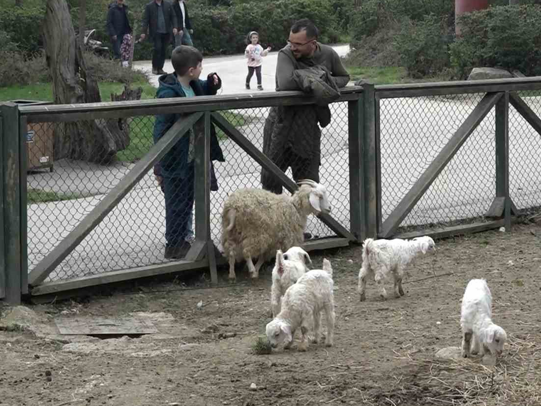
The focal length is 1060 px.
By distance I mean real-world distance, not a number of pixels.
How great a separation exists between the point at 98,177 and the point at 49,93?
10031 mm

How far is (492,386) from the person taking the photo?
5508mm

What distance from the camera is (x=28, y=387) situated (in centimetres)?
572

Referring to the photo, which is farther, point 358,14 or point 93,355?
point 358,14

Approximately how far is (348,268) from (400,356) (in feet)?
9.01

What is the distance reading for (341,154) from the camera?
1172 cm

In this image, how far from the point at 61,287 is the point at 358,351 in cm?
244

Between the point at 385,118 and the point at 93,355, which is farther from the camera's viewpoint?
the point at 385,118

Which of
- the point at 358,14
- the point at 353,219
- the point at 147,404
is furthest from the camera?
the point at 358,14

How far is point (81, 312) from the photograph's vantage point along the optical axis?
7.62 meters

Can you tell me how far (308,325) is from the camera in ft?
20.5

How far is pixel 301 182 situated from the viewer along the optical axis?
28.0 feet

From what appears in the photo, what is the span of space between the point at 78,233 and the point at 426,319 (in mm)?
2549

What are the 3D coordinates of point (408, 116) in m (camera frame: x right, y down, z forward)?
(1.88, -1.17, 14.34)

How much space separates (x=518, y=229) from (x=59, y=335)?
4.94m

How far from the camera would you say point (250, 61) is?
910 inches

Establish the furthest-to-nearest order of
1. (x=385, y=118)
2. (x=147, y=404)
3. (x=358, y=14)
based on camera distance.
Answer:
1. (x=358, y=14)
2. (x=385, y=118)
3. (x=147, y=404)

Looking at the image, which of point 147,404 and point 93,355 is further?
point 93,355

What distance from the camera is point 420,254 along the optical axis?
7.55 meters

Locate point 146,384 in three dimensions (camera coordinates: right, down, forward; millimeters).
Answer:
(-664, 969, 5697)

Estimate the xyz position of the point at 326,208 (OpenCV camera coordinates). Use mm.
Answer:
(449, 47, 8436)

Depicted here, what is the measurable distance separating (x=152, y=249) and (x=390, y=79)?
1732cm

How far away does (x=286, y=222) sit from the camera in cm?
831
